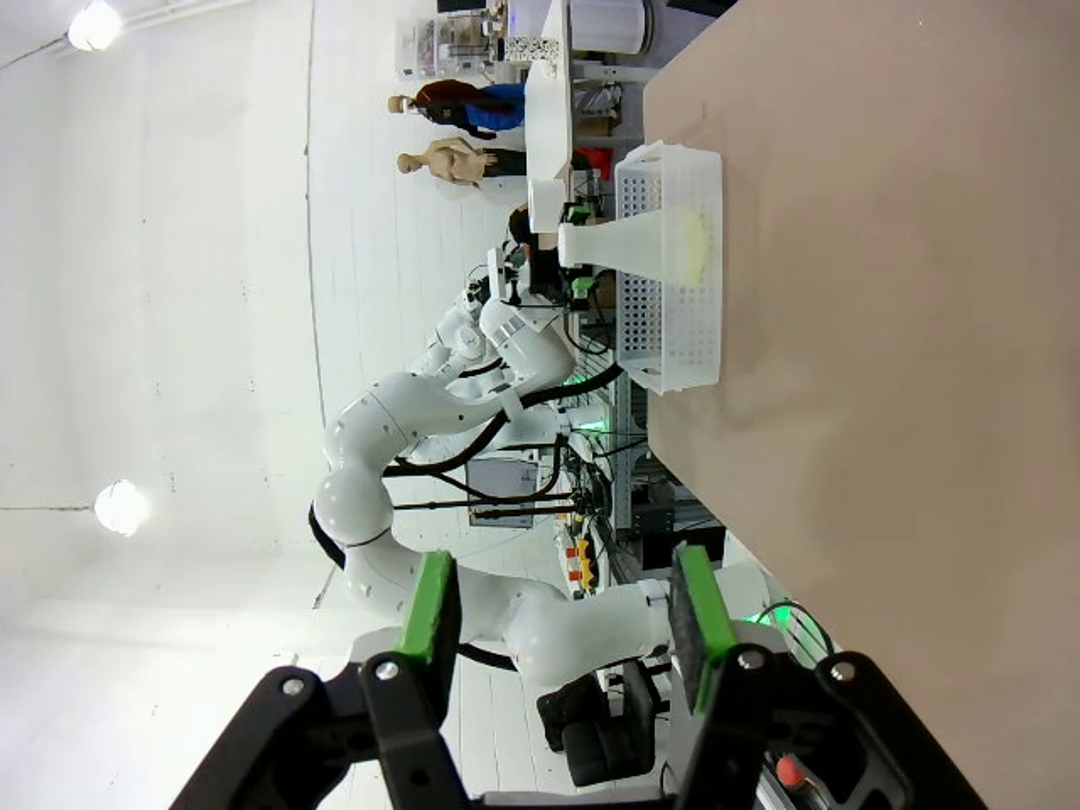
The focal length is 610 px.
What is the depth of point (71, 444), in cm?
379.5
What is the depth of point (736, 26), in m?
0.534
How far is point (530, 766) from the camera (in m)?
2.796
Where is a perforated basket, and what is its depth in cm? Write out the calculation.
Pixel: (669, 319)
Edges: (669, 145), (669, 390)
Size in pixels = 390 - 145 = 245 px
Actual size ≈ 27.2 cm
Distance = focal length · actual size / size in pixels = 610 · 27.2 / 245 = 67.7 cm
